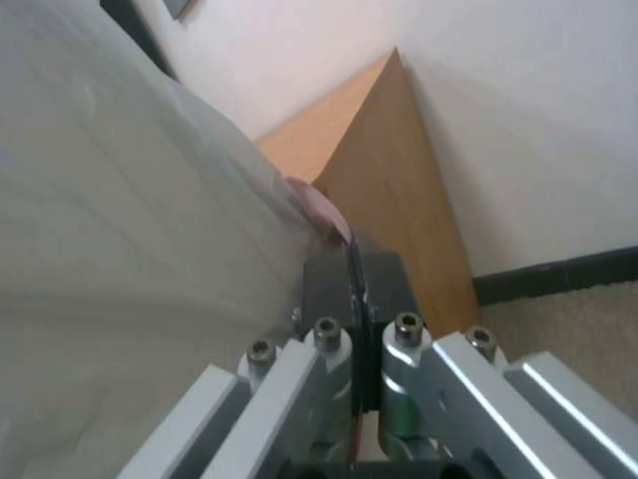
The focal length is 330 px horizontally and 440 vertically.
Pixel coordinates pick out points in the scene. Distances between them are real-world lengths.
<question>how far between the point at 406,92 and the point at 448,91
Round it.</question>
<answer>~7cm</answer>
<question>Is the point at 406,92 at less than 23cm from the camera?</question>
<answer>no</answer>
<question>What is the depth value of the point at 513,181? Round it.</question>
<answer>~55cm</answer>
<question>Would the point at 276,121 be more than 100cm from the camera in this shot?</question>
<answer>no</answer>
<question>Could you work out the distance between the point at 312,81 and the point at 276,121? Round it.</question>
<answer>~11cm</answer>
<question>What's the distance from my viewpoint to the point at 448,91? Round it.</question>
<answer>~52cm</answer>
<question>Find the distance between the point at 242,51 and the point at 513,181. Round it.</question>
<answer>~52cm</answer>
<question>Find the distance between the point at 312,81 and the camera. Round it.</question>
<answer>~61cm</answer>
